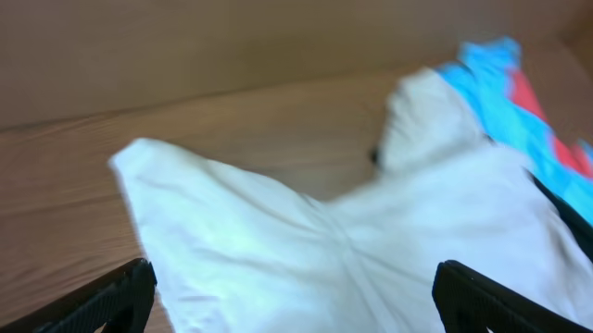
Operator: Of the point at (494, 304) and the spot @ (232, 46), which lies nearer to the camera? Reply in plain English.
Robot: Of the two, the point at (494, 304) and the spot @ (232, 46), the one nearest the camera is the point at (494, 304).
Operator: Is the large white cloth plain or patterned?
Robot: plain
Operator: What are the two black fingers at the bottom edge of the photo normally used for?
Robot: gripping objects
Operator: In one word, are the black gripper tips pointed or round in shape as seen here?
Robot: pointed
